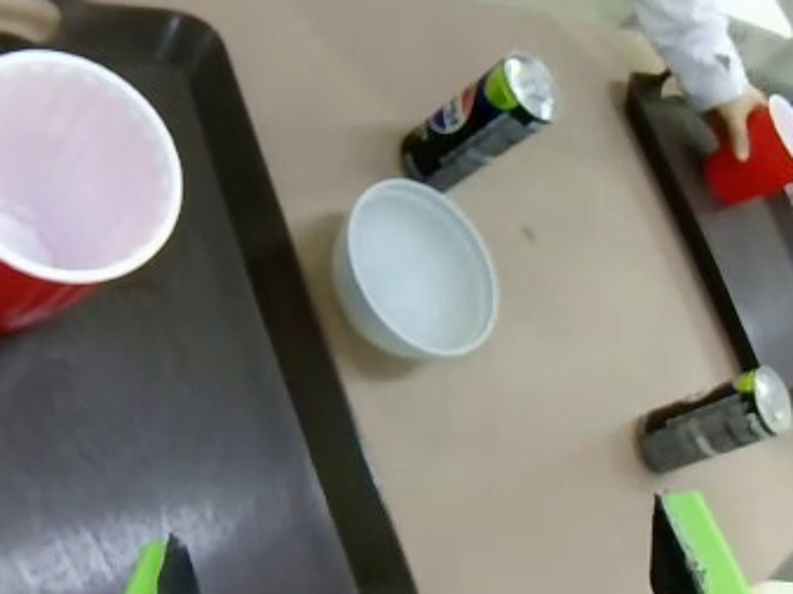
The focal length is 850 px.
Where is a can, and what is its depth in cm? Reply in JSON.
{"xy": [507, 106], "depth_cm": 52.9}
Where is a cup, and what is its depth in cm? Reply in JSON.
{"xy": [59, 165], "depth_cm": 36.9}
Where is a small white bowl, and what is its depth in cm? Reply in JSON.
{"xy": [414, 266], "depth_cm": 54.8}
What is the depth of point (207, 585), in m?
0.38
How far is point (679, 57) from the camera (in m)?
0.83
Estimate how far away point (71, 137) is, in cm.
35.5
